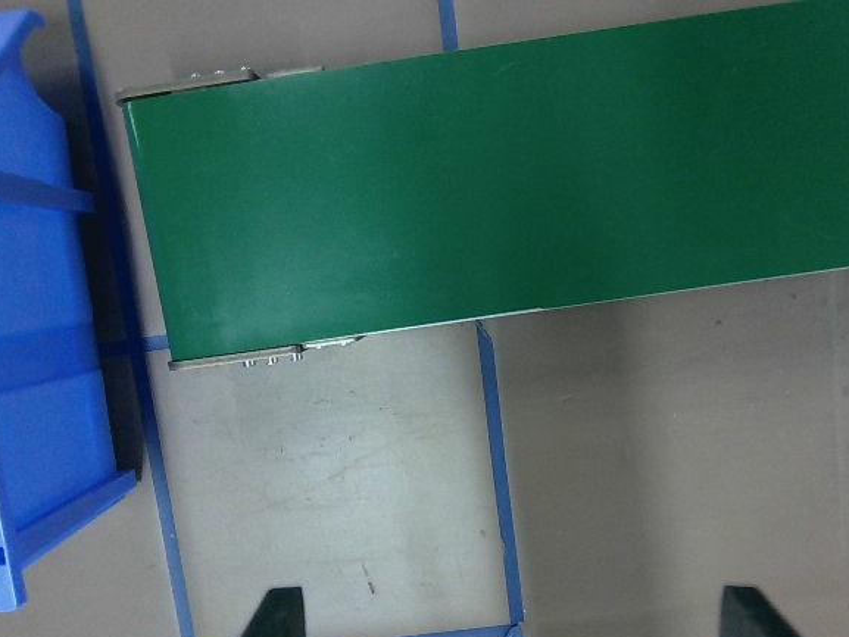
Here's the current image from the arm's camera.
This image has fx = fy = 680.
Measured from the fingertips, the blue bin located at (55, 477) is 35.4 centimeters away.
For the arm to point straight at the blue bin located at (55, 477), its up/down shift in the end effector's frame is 4.2 centimeters down.
